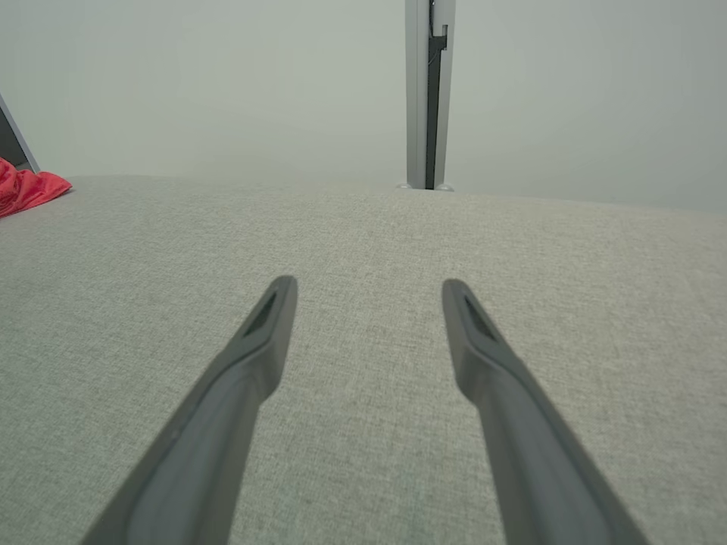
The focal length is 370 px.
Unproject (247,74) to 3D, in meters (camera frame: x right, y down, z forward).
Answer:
(-0.211, -0.360, 0.664)

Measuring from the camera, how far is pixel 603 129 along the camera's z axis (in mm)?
552

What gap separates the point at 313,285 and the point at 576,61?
0.536 metres

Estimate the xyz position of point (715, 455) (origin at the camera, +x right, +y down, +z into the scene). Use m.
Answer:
(0.149, 0.078, 0.145)

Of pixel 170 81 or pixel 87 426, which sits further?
pixel 170 81

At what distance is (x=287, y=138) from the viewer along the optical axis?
2.347 feet

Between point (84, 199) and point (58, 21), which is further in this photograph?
point (58, 21)

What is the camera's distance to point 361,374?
0.193 metres

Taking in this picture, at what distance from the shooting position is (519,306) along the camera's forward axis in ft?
0.736

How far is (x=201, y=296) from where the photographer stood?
0.253 m

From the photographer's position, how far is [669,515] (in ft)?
0.429

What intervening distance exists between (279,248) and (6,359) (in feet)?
0.605

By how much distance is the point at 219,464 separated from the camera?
2.42 inches

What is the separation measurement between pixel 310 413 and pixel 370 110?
58.3 centimetres

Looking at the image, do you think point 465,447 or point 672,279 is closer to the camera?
point 465,447

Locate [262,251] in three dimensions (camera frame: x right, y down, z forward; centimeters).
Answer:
(-8.1, -1.7, 29.5)

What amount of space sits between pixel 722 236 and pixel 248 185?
0.469m

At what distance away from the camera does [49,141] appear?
2.931 feet

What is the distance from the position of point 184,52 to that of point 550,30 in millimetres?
624

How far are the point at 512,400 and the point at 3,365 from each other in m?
0.291

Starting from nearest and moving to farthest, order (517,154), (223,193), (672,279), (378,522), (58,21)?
(378,522), (672,279), (223,193), (517,154), (58,21)

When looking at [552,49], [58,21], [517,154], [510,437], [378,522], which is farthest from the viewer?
[58,21]

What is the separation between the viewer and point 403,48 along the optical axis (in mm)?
571
